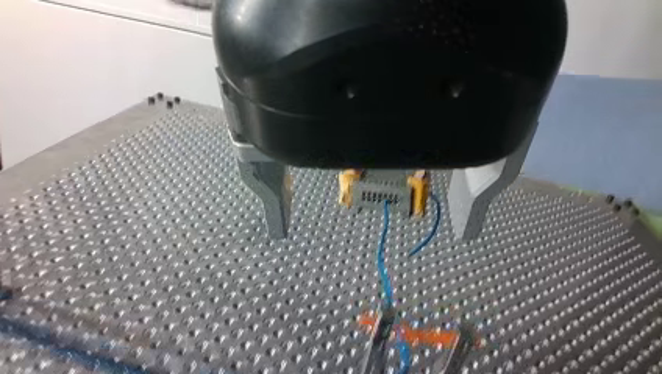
The surface at (92, 329) and the surface at (517, 253): which is further from the camera? Reply in plain English.
Depth comparison of the surface at (92, 329) and the surface at (517, 253): the farther is the surface at (517, 253).
The surface at (516, 194) and the surface at (230, 345): which is further from the camera? Reply in plain English.
Depth comparison of the surface at (516, 194) and the surface at (230, 345): the farther is the surface at (516, 194).
Guess how far the surface at (600, 130) is from the lens. Reply in plain English.
The distance between the lens and the surface at (600, 130) is 102.4 cm.
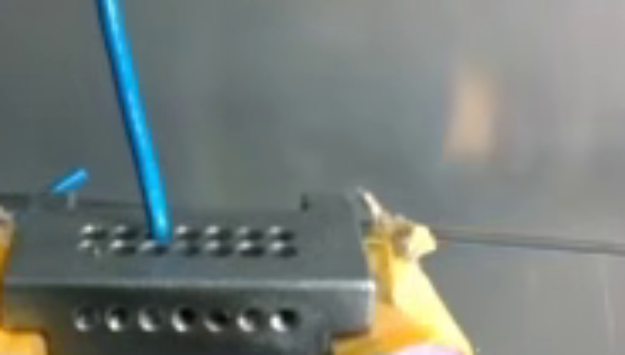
Guess how far the surface at (99, 38) is from the lens. Reply in plain English.
The distance between the lens and the surface at (99, 38) is 25.1 cm.
